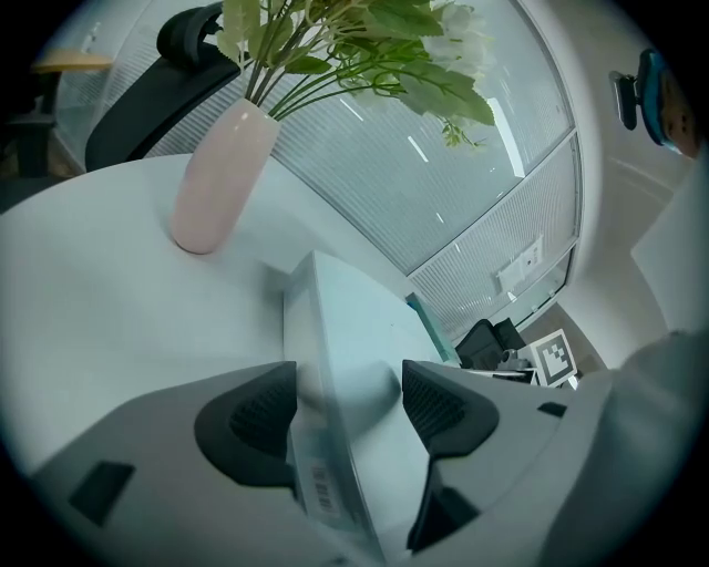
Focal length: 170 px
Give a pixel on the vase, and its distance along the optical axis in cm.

216,178, 9.0 cm

